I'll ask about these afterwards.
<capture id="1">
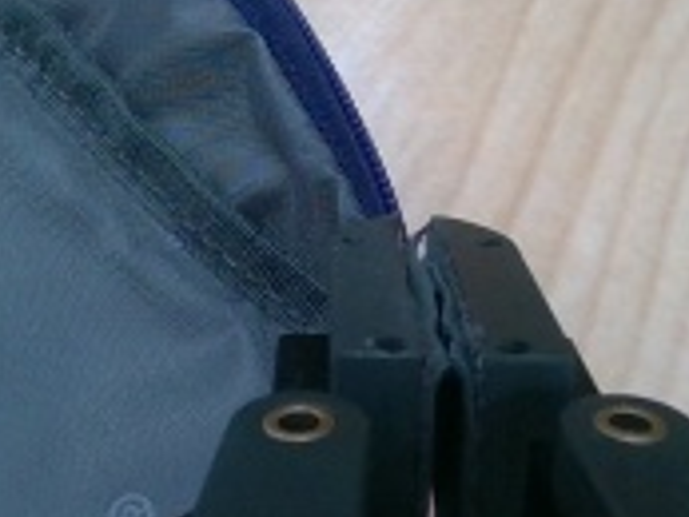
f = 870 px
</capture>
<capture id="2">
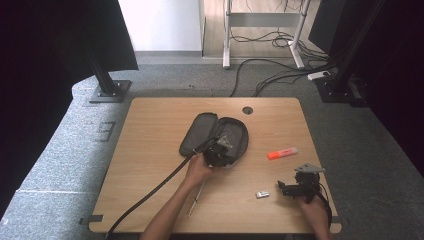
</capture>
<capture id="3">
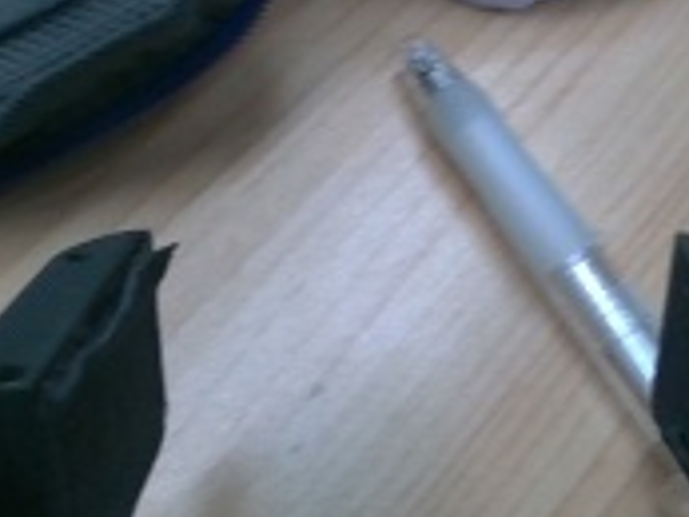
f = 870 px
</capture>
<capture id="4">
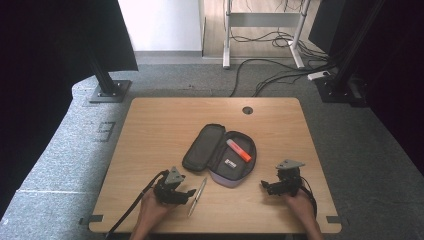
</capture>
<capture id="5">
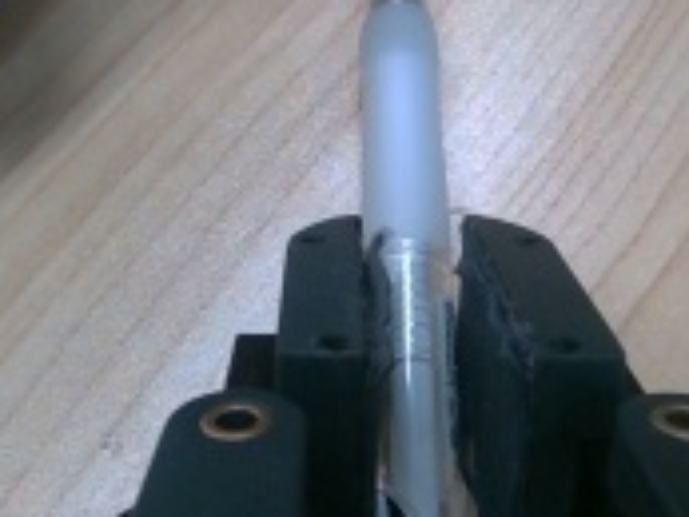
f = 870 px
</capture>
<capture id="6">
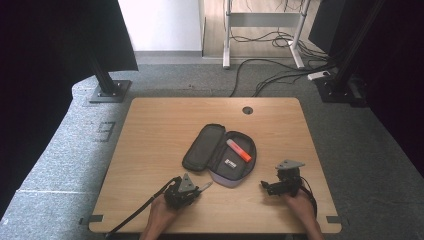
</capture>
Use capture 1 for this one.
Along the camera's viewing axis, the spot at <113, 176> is 153 millimeters out.
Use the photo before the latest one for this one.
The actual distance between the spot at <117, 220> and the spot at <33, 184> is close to 15 millimeters.
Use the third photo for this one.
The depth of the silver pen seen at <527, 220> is 142 millimeters.
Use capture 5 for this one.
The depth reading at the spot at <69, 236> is 124 millimeters.
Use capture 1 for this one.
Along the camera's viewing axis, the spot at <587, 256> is 157 millimeters out.
